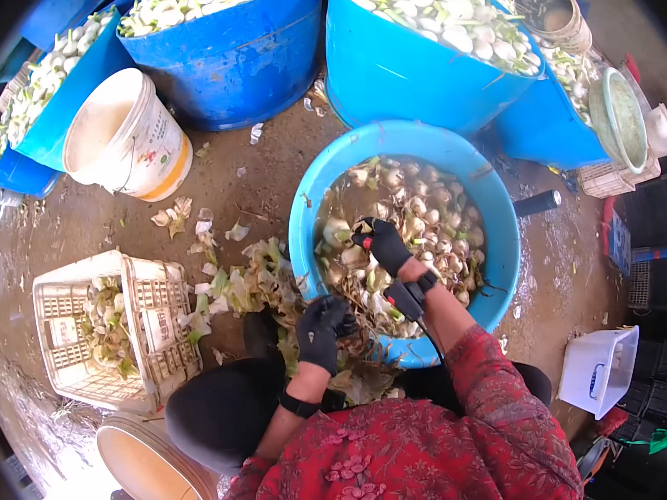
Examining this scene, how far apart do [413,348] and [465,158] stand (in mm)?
478

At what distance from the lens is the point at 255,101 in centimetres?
61.8

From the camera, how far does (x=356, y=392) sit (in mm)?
551

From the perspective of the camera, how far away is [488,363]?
0.889 ft

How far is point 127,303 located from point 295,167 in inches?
21.88

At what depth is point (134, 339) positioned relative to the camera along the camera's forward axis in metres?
0.360

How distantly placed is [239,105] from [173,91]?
0.201 m

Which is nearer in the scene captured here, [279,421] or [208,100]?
[279,421]

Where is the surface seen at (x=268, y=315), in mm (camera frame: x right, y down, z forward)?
(-169, 170, 640)

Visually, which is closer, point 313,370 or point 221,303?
point 313,370

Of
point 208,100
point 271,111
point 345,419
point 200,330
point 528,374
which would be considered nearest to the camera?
point 345,419

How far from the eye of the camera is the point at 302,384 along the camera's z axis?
1.024 feet

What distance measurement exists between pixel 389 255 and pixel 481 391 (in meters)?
0.258

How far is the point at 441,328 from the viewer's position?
0.355 m

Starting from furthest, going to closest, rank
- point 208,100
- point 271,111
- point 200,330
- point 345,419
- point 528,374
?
point 271,111 → point 200,330 → point 208,100 → point 528,374 → point 345,419

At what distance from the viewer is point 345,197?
0.596 meters

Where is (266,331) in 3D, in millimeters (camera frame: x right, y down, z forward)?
(-171, 207, 616)

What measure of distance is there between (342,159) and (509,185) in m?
0.631

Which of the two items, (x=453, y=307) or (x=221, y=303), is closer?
(x=453, y=307)

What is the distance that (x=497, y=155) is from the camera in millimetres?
741

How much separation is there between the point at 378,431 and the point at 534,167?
103.7 cm

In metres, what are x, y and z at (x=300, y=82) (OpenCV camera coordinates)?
(-0.104, -0.525, 0.676)

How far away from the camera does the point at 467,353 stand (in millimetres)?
313
